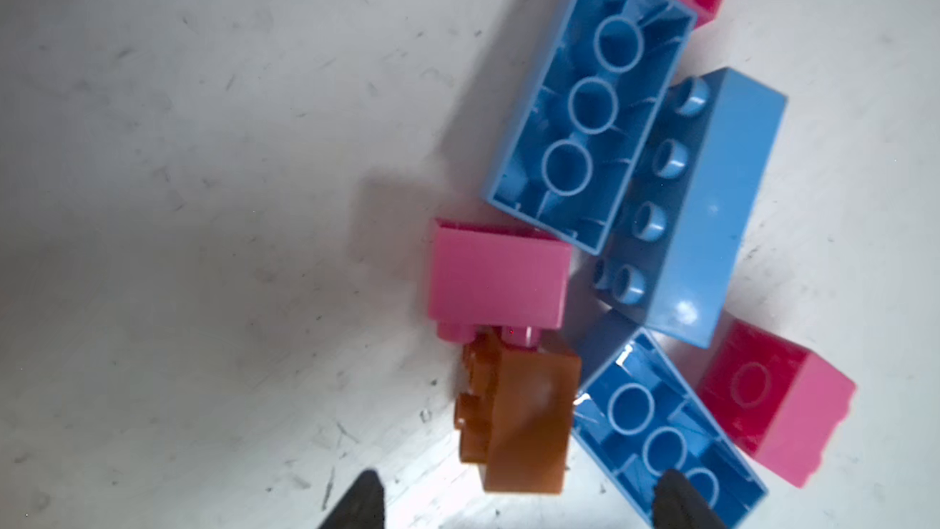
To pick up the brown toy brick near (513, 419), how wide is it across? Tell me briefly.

Approximately 3.0 cm.

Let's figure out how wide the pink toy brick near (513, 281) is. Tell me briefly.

About 2.1 cm, judging by the image.

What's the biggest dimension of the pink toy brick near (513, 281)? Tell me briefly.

Roughly 3.1 cm.

